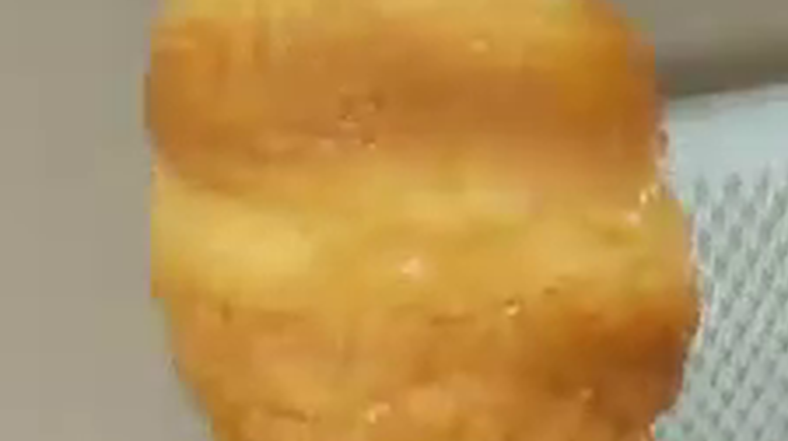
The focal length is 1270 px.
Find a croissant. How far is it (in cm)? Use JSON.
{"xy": [415, 232], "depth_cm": 9.3}
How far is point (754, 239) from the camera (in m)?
0.32
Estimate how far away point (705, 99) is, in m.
0.30
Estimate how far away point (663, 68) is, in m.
0.30
